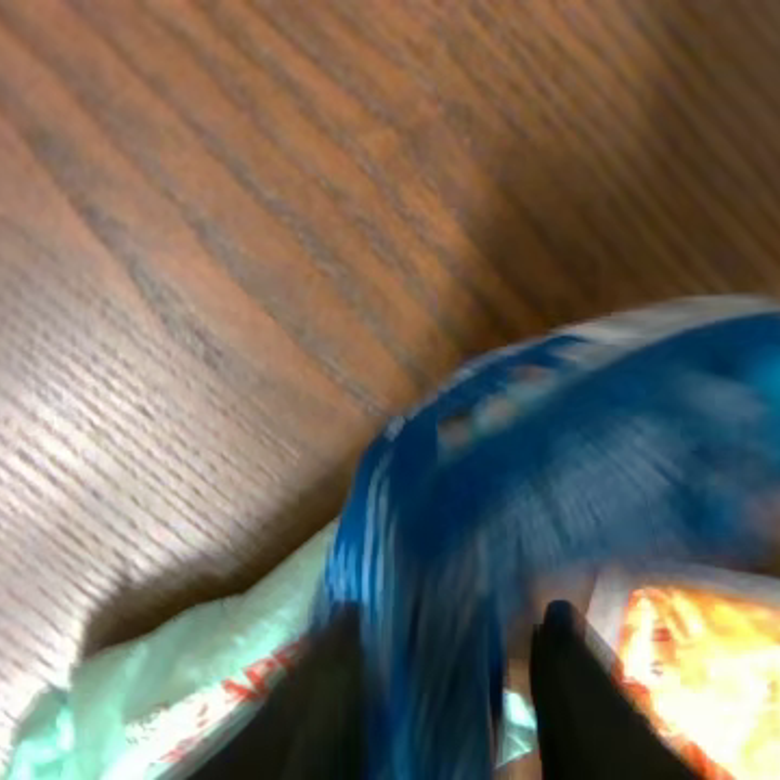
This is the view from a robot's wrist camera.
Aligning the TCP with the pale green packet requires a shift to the left.
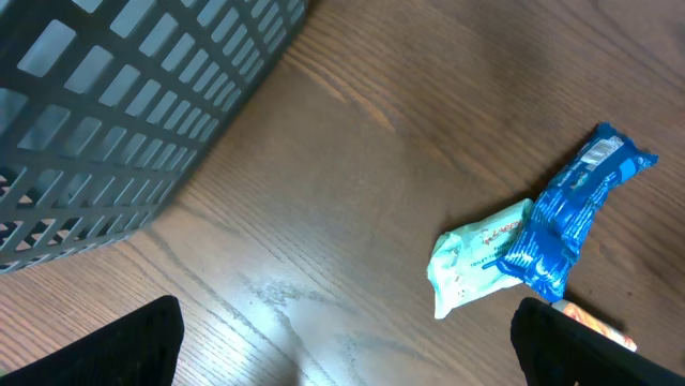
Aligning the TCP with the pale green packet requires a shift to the right.
